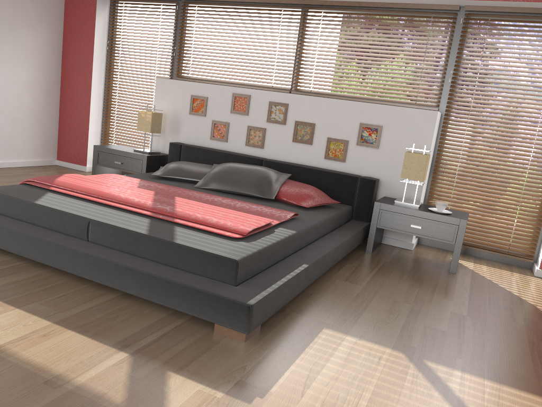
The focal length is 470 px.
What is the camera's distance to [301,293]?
2.74m

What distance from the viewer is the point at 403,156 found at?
4.05m

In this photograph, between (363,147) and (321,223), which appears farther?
(363,147)

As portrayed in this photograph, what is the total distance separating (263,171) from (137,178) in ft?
3.51

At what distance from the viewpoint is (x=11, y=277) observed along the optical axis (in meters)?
2.40

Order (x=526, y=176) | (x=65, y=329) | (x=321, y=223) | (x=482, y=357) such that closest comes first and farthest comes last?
(x=65, y=329)
(x=482, y=357)
(x=321, y=223)
(x=526, y=176)

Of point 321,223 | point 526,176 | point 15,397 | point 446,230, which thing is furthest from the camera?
point 526,176

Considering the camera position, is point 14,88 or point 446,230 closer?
point 446,230

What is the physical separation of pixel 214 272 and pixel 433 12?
3.22 meters

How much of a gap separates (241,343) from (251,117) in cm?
293

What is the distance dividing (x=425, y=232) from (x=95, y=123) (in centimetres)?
409

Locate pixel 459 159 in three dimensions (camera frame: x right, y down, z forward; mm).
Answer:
(1681, -389, 4181)

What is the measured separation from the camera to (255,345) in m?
2.06

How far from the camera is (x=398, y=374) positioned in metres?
1.98

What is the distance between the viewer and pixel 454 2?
3906mm

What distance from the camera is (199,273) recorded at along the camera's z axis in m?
2.28

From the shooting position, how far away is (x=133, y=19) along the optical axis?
5383 millimetres

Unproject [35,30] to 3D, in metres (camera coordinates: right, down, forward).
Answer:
(-2.64, -1.94, 5.27)

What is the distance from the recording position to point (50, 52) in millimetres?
5502

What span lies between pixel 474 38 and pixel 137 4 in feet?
11.8

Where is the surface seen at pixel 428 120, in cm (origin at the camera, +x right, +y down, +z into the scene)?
(132, -70, 393)

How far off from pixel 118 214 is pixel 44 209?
0.41 m

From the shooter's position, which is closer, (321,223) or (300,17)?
(321,223)
